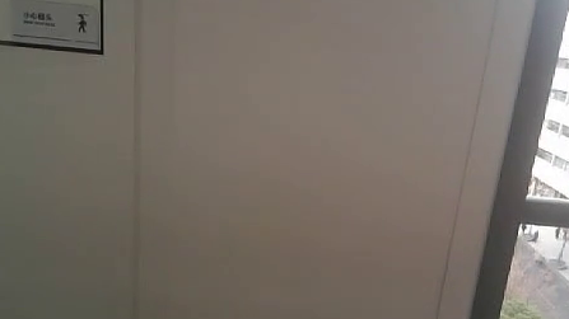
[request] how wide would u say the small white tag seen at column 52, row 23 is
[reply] around 58 mm
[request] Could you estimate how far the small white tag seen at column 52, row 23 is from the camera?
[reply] around 916 mm
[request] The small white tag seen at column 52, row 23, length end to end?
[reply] around 126 mm
